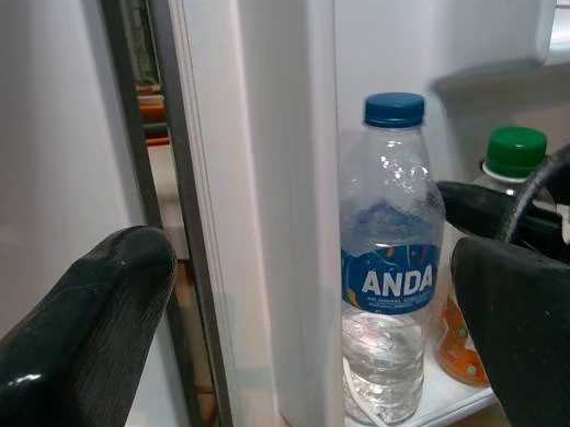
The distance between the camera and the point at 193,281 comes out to 29 cm.
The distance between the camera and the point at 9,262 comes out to 30 cm.
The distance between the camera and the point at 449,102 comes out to 30 cm.
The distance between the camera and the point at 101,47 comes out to 23 cm.
